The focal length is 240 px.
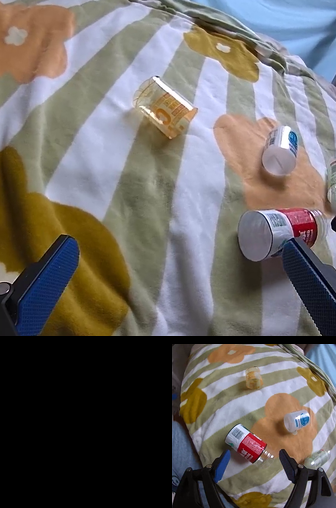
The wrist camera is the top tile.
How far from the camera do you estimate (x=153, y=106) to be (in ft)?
1.074

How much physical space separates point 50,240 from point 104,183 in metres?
0.097

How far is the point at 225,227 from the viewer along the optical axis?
0.289 m

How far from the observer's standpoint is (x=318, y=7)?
0.858 m

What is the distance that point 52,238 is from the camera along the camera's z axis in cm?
18.2

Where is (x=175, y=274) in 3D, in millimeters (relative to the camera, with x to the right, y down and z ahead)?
(6, 110, 232)

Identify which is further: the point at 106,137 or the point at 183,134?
the point at 183,134

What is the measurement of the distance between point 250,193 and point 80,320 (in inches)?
11.08

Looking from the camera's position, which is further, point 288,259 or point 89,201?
point 89,201

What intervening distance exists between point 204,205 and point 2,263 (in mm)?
235

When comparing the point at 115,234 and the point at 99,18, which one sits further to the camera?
the point at 99,18

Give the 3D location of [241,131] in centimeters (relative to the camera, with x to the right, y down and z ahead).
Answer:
(13.6, -6.9, 43.2)

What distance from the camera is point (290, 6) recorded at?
905 millimetres

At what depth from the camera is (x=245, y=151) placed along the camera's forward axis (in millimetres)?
401

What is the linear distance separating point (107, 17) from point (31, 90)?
0.334m

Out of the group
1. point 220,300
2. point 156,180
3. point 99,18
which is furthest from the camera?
point 99,18

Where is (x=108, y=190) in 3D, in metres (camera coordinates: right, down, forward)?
(-0.065, 0.025, 0.260)

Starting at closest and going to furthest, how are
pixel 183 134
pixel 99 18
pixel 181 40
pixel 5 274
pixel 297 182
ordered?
pixel 5 274 → pixel 183 134 → pixel 297 182 → pixel 99 18 → pixel 181 40

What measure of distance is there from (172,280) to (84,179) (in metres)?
0.141

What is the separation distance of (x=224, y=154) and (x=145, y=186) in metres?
0.152

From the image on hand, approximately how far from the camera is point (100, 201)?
0.249 meters

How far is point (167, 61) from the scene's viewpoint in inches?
18.94

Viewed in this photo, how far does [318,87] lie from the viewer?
68.7cm
